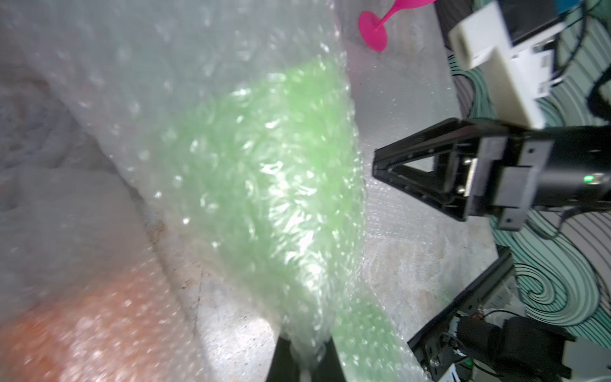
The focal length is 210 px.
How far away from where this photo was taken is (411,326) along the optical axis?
1.211ft

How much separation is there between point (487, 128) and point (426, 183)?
0.177ft

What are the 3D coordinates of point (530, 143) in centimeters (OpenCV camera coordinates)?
(14.9, -3.1, 13.9)

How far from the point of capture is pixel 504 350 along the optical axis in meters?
0.323

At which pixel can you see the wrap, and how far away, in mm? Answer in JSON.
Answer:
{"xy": [158, 72], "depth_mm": 56}

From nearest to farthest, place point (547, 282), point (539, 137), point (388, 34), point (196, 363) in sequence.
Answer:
1. point (539, 137)
2. point (196, 363)
3. point (388, 34)
4. point (547, 282)

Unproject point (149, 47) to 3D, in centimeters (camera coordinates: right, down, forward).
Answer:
(-4.0, -3.6, 5.6)

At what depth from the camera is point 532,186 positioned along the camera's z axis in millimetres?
145

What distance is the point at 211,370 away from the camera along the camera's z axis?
226 mm

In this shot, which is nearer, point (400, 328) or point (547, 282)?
point (400, 328)

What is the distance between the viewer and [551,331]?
0.313 meters

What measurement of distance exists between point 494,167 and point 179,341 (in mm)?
313

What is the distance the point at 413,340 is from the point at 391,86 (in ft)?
1.425

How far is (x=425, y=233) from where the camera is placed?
1.360 ft

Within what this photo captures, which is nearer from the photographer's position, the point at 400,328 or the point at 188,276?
the point at 188,276

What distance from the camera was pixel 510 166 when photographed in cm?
14.6

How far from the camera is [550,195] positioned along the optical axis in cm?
15.4

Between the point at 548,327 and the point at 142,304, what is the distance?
544mm
